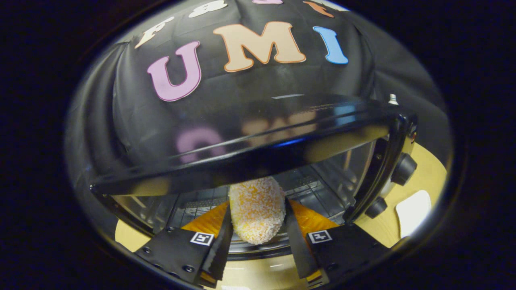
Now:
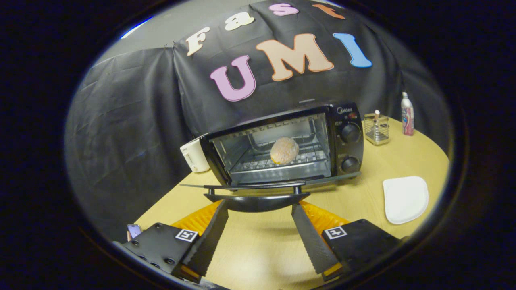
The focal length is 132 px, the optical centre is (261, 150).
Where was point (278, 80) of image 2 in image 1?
[232, 71]
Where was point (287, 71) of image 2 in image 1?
[246, 59]
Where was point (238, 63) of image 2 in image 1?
[184, 51]
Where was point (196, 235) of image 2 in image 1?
on the gripper
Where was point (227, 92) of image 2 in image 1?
[164, 89]
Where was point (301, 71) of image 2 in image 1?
[265, 60]
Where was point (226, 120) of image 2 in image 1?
[162, 127]
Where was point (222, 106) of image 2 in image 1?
[157, 109]
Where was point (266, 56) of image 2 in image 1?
[223, 41]
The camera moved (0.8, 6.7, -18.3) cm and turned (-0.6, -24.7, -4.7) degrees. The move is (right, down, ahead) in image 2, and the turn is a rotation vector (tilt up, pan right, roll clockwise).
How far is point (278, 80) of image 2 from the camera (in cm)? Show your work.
In image 1: (232, 71)
Lens distortion: too large to triangulate
Depth ≈ 60.6 cm
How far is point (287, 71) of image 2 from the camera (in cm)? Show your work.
In image 1: (246, 59)
Lens distortion: too large to triangulate
Depth ≈ 56.1 cm
